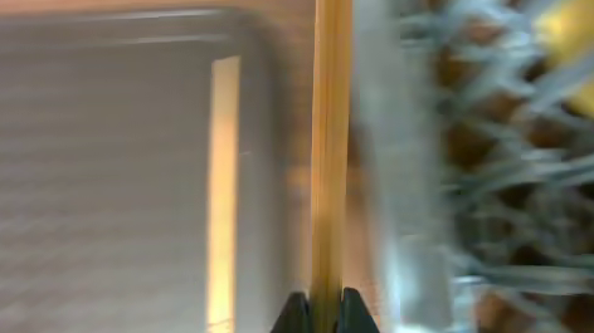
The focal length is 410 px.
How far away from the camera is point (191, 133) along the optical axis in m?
0.267

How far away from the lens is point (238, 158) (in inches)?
10.33

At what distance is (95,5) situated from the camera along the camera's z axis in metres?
0.292

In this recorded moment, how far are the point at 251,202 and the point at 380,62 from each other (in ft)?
0.376

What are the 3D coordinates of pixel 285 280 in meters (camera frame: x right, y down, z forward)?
(-0.007, 0.070, 0.248)

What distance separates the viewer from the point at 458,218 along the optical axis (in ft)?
0.792

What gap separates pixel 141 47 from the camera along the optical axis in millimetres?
280

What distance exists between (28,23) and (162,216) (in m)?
0.162

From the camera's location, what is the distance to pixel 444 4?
0.268m

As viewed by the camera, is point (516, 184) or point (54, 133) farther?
point (54, 133)

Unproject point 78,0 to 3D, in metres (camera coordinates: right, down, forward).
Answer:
(-0.152, -0.116, 0.293)

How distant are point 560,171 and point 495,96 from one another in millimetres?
62

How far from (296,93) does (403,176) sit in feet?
0.355

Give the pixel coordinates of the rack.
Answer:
(446, 180)

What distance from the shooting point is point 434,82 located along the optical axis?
265 mm

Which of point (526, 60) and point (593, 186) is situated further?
point (526, 60)

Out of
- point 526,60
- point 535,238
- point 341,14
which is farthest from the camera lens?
point 526,60

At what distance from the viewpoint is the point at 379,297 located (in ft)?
0.808

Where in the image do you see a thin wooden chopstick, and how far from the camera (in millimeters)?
(331, 142), 82 millimeters
